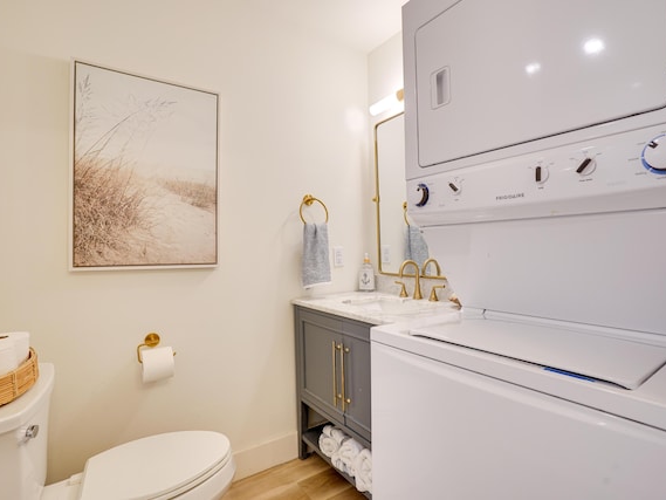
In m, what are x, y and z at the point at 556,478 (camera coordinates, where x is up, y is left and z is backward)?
(-0.45, -0.44, -0.68)

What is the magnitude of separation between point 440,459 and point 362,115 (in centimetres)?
207

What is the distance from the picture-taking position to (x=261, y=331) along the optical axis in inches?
77.5

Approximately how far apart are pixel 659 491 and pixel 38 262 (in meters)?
1.96

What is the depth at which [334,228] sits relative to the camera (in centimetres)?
223

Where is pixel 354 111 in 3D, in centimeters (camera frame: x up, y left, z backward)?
(92, -14, -234)

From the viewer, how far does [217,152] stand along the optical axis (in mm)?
1806

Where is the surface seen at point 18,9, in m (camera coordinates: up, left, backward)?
(0.95, 1.24, -1.43)

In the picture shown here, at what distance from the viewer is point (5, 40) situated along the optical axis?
1.41 metres

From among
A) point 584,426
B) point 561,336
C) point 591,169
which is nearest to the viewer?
point 584,426

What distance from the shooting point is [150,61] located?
1.68m

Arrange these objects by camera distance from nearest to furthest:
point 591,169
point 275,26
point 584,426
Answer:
point 584,426 → point 591,169 → point 275,26

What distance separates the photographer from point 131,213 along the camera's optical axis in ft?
5.26

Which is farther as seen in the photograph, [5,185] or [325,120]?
[325,120]

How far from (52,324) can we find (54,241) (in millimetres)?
338

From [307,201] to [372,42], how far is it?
3.76 feet

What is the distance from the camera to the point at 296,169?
210 centimetres

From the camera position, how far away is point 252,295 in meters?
1.94

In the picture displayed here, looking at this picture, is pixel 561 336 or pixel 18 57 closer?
pixel 561 336

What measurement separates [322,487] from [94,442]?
1078 mm

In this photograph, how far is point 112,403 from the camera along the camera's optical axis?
1.59 meters

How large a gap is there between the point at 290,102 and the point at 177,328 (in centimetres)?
139
